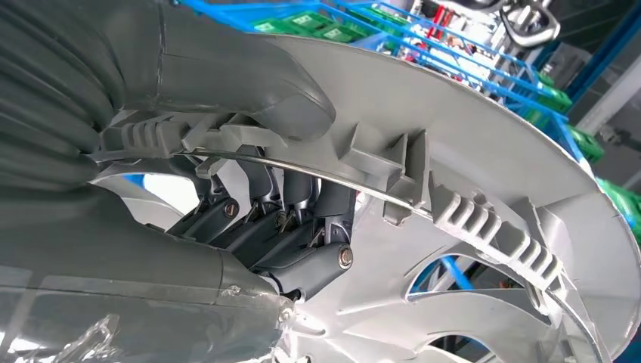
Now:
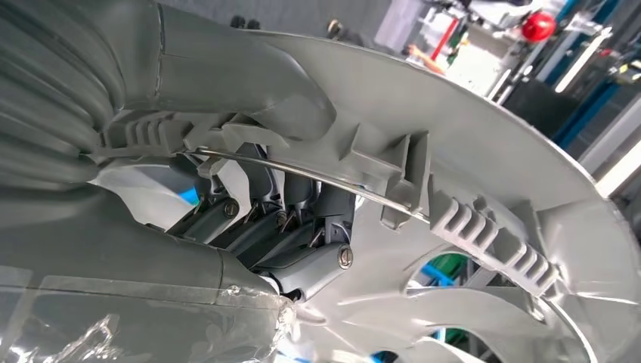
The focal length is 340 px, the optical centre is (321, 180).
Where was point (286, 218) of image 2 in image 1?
[285, 218]
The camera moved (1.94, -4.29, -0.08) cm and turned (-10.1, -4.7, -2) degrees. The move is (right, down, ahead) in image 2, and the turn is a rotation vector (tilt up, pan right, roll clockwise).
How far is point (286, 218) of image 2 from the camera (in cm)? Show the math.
Match in image 1: (285, 218)
Lens distortion: small
Without the rotation = (285, 218) rotated by (10.1, 4.7, 2) degrees = (313, 157)
Parallax in y = 157 - 218 = -61 px
Pixels from centre = 157 - 180 = -23 px
Depth = (focal length * move down - pixels from centre * move ahead) / parallax = (340 * (-4.29) - (-23) * (-0.08)) / (-61) = (-1458.6 - 1.84) / (-61) = -1460.44 / (-61) = 23.9 cm
